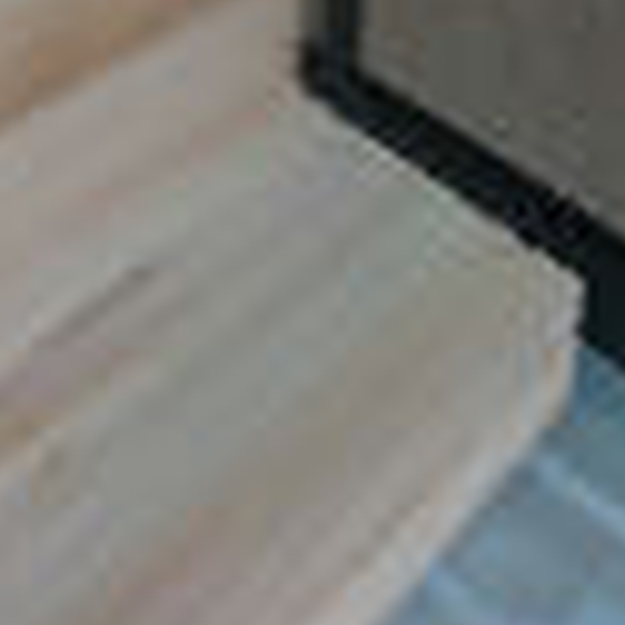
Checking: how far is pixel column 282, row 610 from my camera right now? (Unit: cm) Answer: 75.9
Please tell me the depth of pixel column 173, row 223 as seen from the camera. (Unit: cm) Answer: 60.1
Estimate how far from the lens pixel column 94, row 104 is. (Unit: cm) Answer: 54.7
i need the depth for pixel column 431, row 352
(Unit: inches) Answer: 31.8
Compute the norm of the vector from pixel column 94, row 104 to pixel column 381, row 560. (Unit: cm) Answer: 37.4
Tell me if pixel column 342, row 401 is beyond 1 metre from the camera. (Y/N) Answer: N
